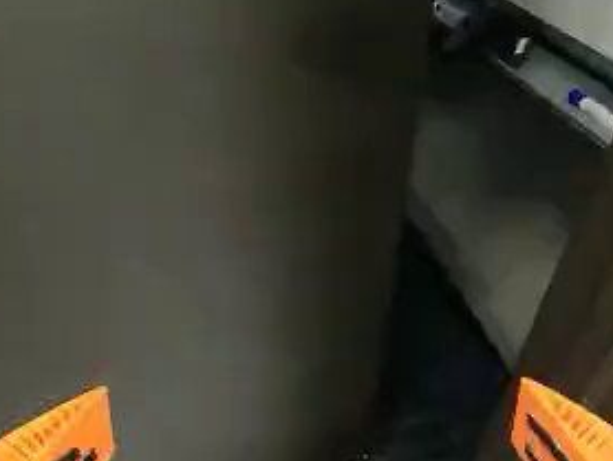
What's the distance to pixel [589, 237] from the camera position? [cm] Format: JSON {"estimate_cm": 38.0}
Which is the more distant of pixel [398, 369] and pixel [605, 241]? Format: JSON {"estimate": "pixel [398, 369]"}
At what distance from the camera does pixel [210, 270] appear? [cm] Format: JSON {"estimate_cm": 52.1}
Which one is closer up, pixel [521, 413] or pixel [135, 170]? Format: JSON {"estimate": "pixel [521, 413]"}
Compute the depth of pixel [58, 56] in camera coordinates. [cm] Format: JSON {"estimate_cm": 34.7}
How much is the distance from pixel [605, 241] to pixel [589, 237]? [cm] Format: JSON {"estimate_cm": 1.7}
